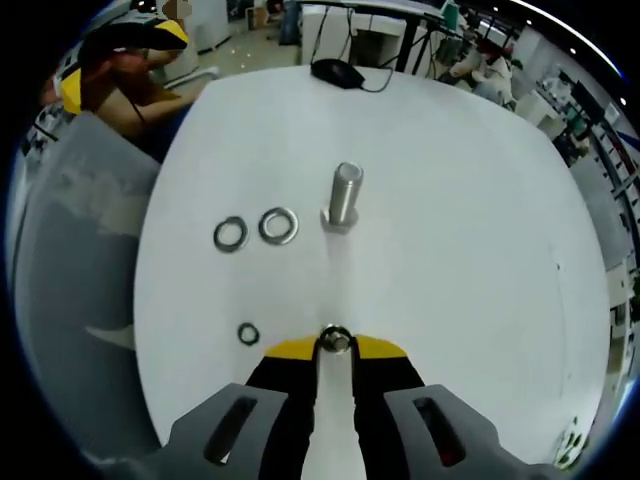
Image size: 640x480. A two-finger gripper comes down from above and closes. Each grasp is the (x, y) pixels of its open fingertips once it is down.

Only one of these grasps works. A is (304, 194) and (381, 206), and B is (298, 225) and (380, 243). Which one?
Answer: A

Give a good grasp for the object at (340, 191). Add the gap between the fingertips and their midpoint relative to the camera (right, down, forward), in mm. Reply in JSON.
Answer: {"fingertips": [[315, 203], [370, 194]], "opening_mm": 44, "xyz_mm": [12, -34, 157]}

